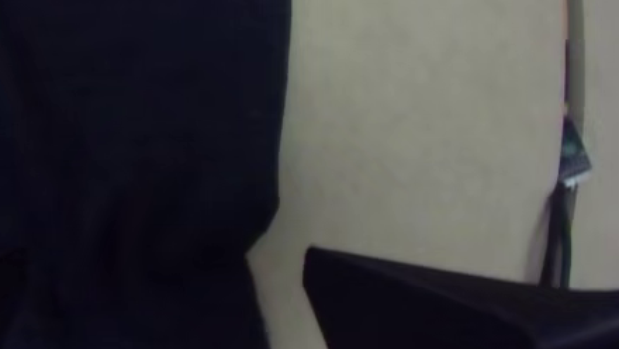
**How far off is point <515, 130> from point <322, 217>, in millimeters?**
102

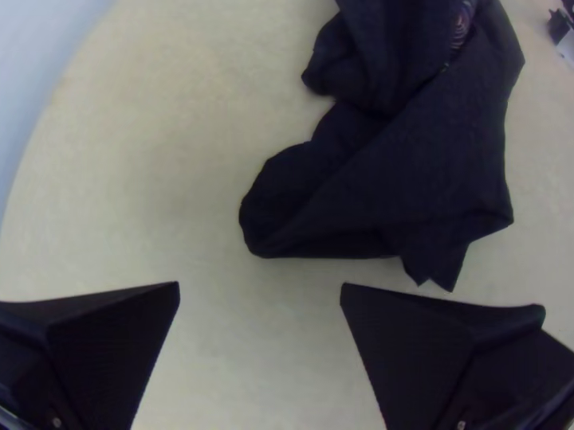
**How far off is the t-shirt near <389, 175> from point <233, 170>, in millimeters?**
105

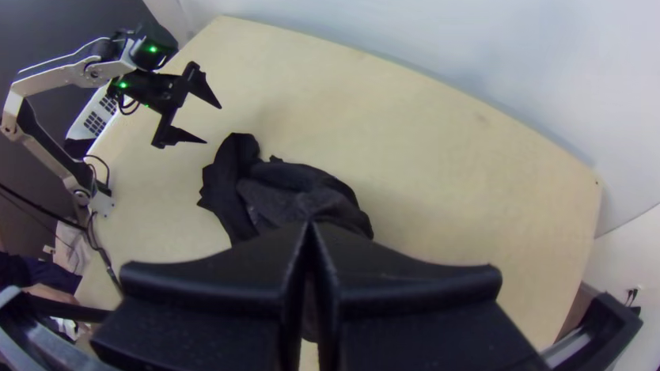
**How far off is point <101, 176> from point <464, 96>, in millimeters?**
939

